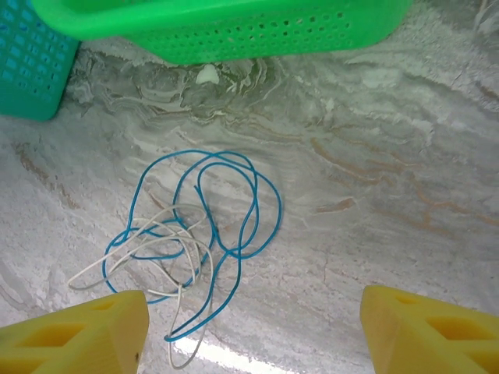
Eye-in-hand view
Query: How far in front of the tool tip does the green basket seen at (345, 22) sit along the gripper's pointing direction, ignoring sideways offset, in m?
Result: 0.123
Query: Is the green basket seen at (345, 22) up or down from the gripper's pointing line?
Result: up
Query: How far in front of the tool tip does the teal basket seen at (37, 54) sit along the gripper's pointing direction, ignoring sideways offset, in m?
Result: 0.216
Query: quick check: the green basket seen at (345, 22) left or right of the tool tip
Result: right
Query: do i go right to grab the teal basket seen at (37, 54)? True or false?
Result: False.
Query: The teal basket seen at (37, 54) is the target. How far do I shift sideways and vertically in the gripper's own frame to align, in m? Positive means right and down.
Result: -0.185, -0.064
